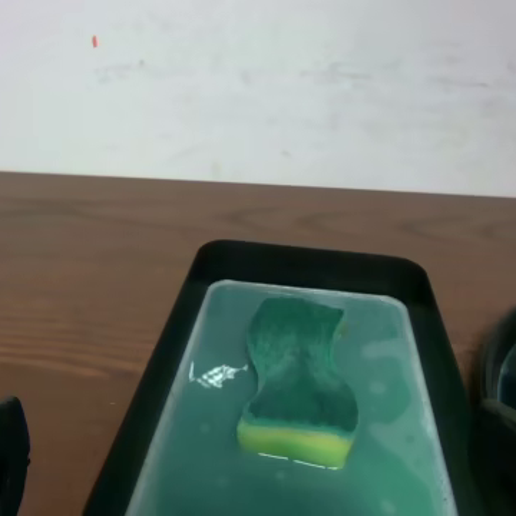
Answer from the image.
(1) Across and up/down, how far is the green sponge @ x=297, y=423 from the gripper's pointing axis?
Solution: 3 cm to the right, then 12 cm down.
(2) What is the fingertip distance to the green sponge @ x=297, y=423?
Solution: 17 cm.
